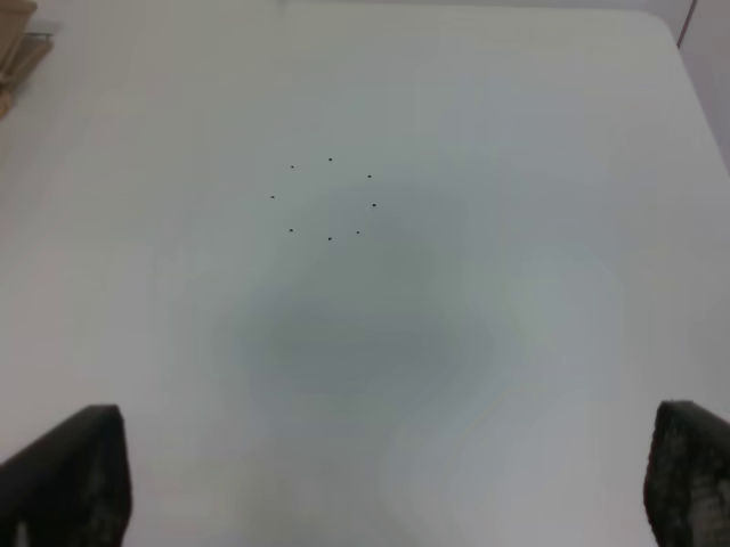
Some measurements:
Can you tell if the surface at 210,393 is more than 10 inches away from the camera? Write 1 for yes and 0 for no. 1
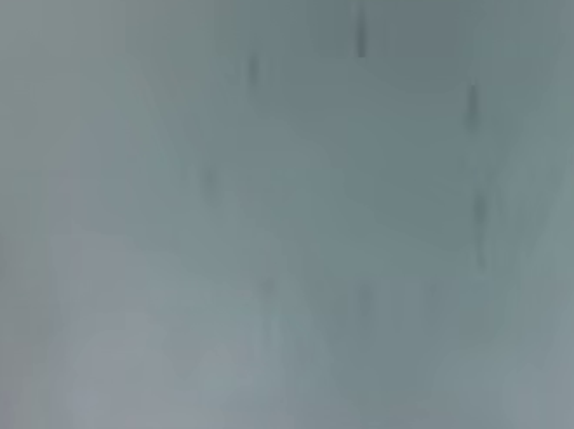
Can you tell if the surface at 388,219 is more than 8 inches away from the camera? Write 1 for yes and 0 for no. 1
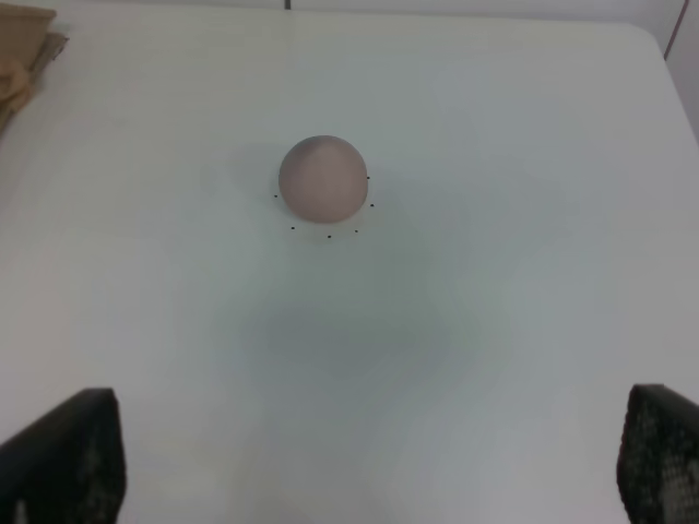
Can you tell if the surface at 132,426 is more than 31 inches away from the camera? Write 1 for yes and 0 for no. 0
